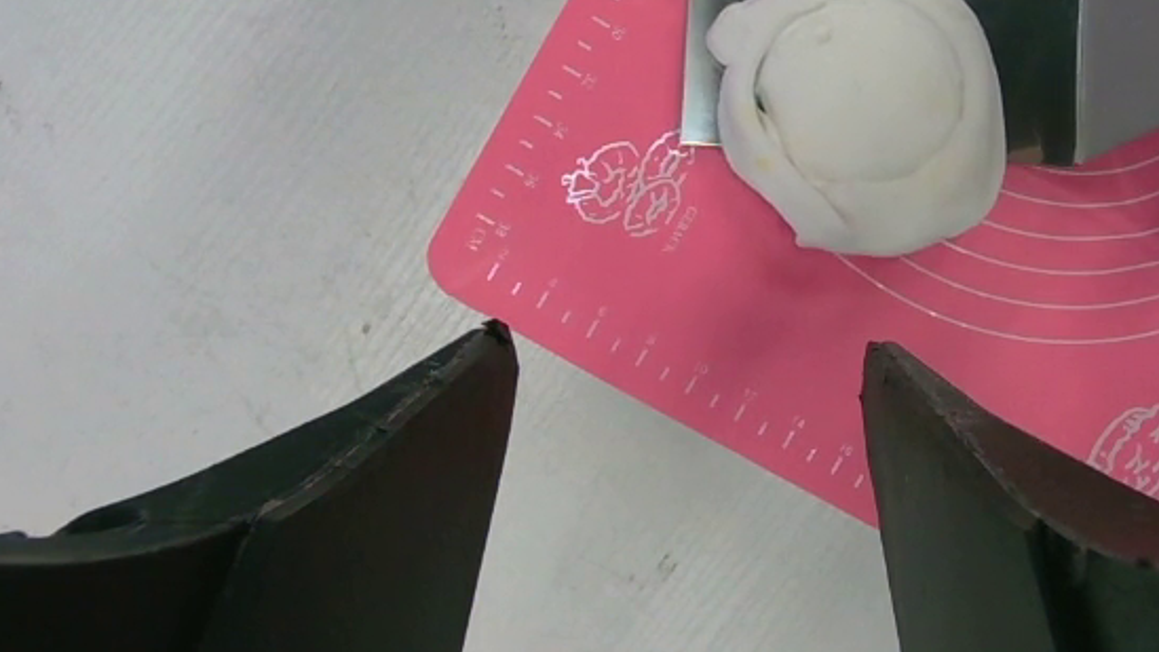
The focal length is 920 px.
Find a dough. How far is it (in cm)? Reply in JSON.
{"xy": [860, 85], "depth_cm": 27.6}
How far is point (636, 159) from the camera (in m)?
0.310
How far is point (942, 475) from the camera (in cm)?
9.5
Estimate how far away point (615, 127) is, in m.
0.309
